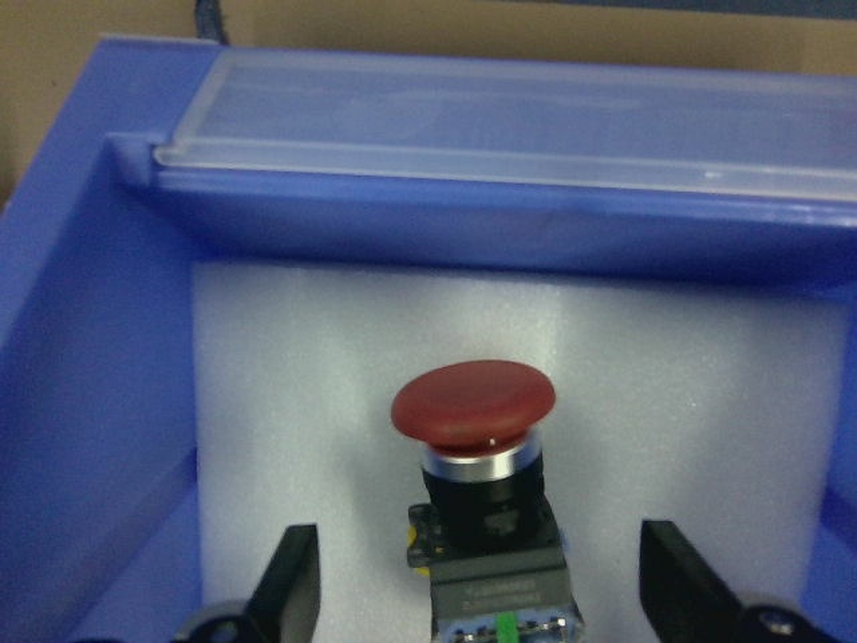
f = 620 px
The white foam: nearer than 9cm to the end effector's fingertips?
yes
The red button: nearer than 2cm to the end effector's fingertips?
no
